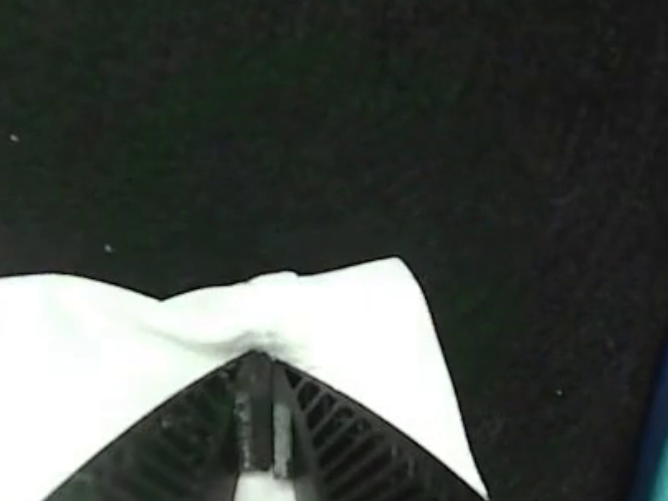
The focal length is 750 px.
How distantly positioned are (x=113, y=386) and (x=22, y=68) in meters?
0.060

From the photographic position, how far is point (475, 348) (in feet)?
0.496

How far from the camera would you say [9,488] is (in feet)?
0.411

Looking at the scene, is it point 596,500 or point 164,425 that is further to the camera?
point 596,500

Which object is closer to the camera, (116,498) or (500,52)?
(116,498)

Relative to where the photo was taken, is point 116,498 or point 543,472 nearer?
point 116,498

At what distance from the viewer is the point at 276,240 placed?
145mm

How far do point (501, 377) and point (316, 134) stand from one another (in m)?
0.061

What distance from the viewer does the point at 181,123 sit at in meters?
0.141

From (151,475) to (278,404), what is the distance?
0.088ft

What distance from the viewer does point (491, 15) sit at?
14.9cm

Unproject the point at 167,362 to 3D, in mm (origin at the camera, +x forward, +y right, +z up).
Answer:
(131, -29, -20)

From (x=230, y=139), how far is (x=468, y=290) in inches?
2.18

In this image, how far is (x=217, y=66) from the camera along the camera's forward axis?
141mm

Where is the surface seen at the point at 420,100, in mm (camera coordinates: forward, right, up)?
(148, 17, 29)

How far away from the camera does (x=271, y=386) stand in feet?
0.408

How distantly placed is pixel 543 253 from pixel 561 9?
4.9 centimetres

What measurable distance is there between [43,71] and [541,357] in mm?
111

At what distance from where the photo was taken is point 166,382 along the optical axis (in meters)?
0.130

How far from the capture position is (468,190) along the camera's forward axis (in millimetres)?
150

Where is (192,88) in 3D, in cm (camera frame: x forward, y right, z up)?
(14.1, -2.7, 3.1)
